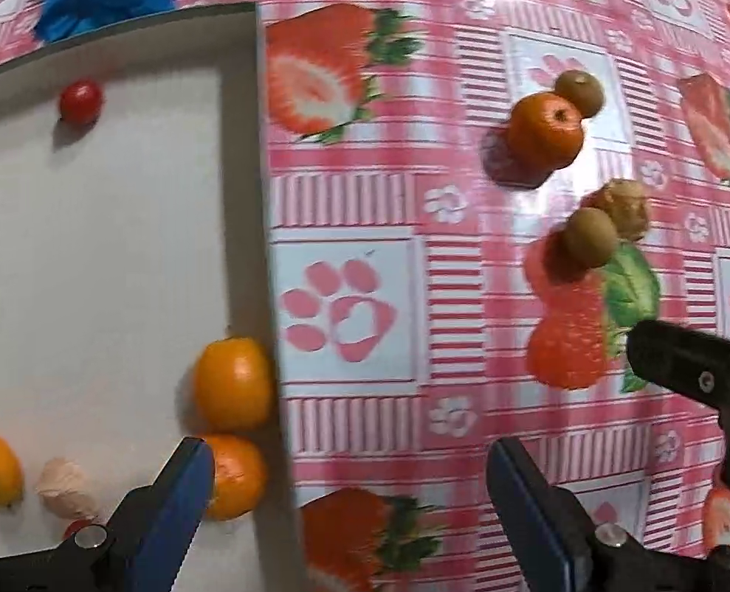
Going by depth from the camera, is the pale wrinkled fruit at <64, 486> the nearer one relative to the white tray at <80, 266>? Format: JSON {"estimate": true}
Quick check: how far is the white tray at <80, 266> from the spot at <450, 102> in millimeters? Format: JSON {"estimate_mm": 197}
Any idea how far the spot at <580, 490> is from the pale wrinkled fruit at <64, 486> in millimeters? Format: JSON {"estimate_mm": 244}
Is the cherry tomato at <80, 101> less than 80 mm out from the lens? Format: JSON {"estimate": false}
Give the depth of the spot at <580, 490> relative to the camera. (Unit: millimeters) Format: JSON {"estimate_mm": 196}
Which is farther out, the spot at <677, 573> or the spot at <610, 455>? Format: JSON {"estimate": "spot at <610, 455>"}
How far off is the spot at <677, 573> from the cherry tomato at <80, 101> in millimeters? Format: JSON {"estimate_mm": 273}
